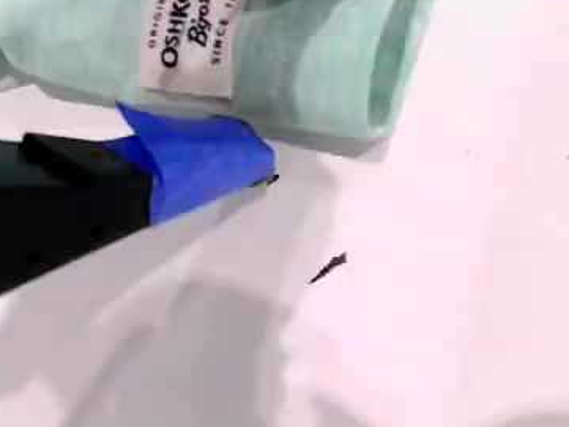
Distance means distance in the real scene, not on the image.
what is distance between the spot at column 415, row 355 and the spot at column 524, row 405

1.6 centimeters

Using depth, how far is the spot at column 364, row 315 from the spot at column 461, row 114?

3.8 centimeters

Quick sanity check: the spot at column 399, row 386 more than 20 centimeters out from the camera? Return a boolean.

False

Measure the spot at column 399, row 386 to the spot at column 465, row 394, straight line.

1.0 centimeters

The spot at column 364, row 315 is less than 15 centimeters from camera, true? Return a boolean.

True

